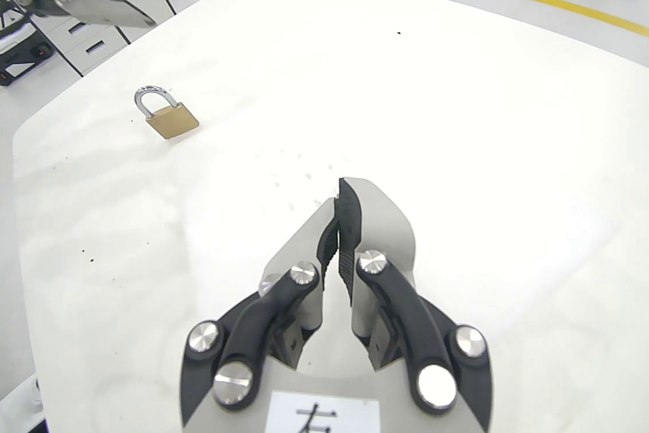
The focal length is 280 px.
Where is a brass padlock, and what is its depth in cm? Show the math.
Location: (173, 120)
Endpoints: (140, 88), (184, 132)
Size in the image = sqrt((184 - 140)^2 + (132 - 88)^2) = 62 px
True size ≈ 6.2 cm
Depth = focal length * true size / size in the image = 280 * 6.2 / 62 = 28.0 cm
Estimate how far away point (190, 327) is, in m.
0.203
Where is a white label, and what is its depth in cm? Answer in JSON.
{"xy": [307, 429], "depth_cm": 5.1}
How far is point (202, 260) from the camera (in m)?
0.228
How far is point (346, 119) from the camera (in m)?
0.265
